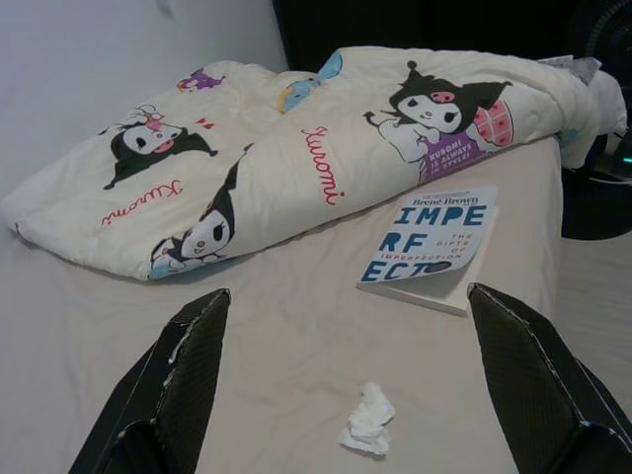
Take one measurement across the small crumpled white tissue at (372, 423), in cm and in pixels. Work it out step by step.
Physical size ≈ 5.9 cm
Edges: (359, 451), (386, 397)
Size in the image = √((386 − 359)² + (451 − 397)²) = 60 px
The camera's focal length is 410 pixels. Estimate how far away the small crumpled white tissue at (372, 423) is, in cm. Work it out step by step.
Distance from the camera = focal length × physical size ÷ size in the image = 410 × 5.9 ÷ 60 = 40.3 cm
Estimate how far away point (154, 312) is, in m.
0.588
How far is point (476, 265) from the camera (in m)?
0.522
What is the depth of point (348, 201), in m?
0.638
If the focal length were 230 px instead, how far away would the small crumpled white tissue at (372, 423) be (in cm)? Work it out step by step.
Distance from the camera = focal length × physical size ÷ size in the image = 230 × 5.9 ÷ 60 = 22.6 cm
